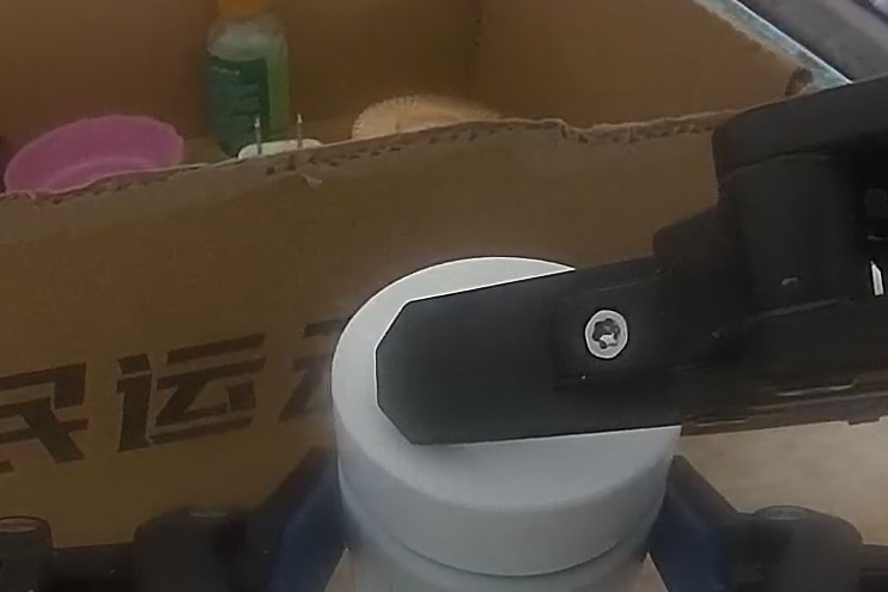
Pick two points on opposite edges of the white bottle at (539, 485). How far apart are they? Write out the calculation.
True size ≈ 4.1 cm
Edge pixels: (344, 504), (667, 473)
Size in the image = √((667 - 344)² + (504 - 473)²) = 324 px
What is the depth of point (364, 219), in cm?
17.3
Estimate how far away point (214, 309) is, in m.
0.17
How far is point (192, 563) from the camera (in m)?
0.09
